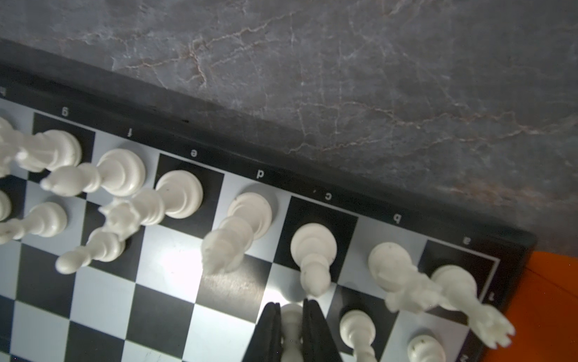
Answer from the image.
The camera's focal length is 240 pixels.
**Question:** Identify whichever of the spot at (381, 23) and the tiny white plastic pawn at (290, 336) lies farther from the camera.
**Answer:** It's the spot at (381, 23).

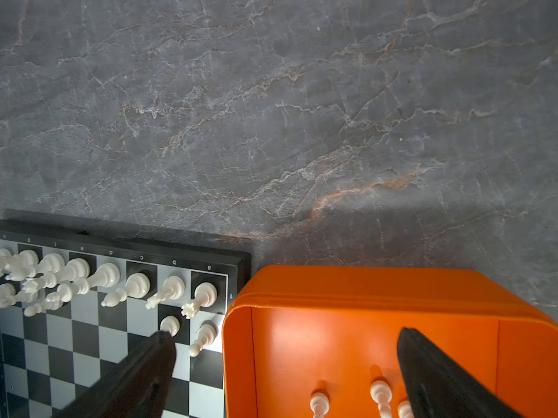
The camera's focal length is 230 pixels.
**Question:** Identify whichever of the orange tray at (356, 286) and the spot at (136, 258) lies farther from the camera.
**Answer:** It's the spot at (136, 258).

